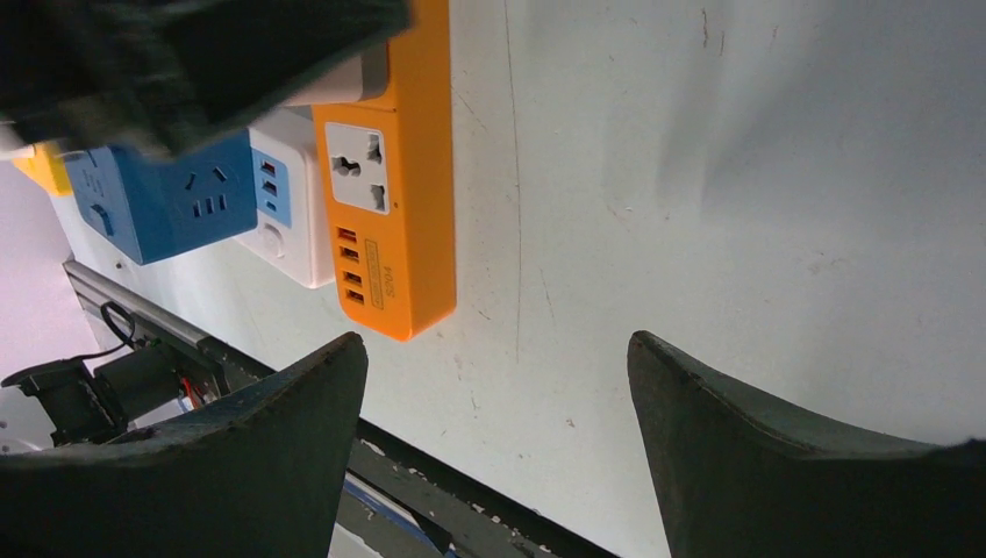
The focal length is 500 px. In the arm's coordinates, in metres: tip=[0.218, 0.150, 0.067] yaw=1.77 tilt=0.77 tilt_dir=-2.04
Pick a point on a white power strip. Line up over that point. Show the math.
White power strip: at (288, 237)
Going straight down, the gripper lands at: (591, 271)
Gap right in the image ≈ -0.151 m
Gap up in the image ≈ -0.006 m (measured parallel to the ground, though from here the point appears above the landing spot)
Image right, in the arm's axes = (cos(yaw), sin(yaw)) = (cos(1.77), sin(1.77)) = (-0.198, 0.980)
Image up, in the arm's axes = (-sin(yaw), cos(yaw)) = (-0.980, -0.198)
Move = gap right × image right + gap up × image up = -0.151 × (-0.198, 0.980) + (-0.006) × (-0.980, -0.198) = (0.036, -0.147) m
Target = tip + move = (0.218, 0.150) + (0.036, -0.147) = (0.254, 0.003) m
Distance to move = √(0.036² + (-0.147)²) = 0.151 m
Lined up to begin with (within 0.02 m)? 0.151 ≥ 0.02, so no
